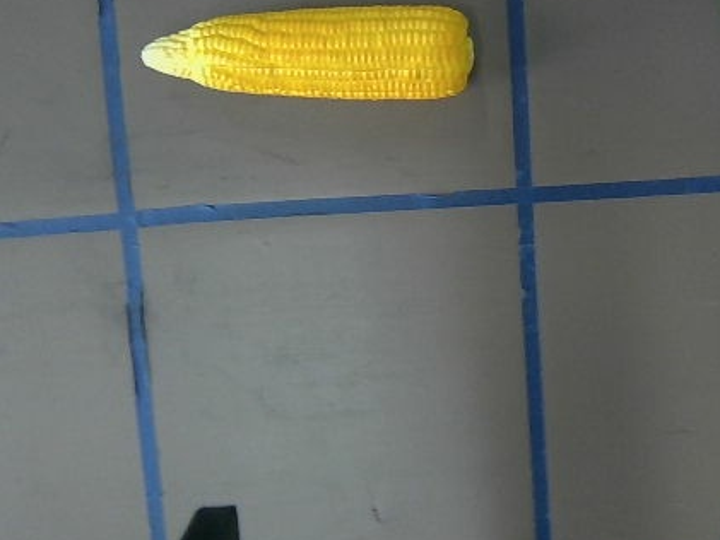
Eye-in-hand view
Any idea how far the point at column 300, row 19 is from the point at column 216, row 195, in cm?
My estimate is 11.9 cm.
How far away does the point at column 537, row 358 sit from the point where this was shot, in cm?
Roughly 48.1 cm.
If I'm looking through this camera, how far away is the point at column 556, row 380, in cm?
About 48.2 cm.
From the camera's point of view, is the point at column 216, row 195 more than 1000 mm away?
No.
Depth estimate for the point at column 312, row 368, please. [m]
Roughly 0.492 m.
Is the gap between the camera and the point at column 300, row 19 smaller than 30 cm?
No.
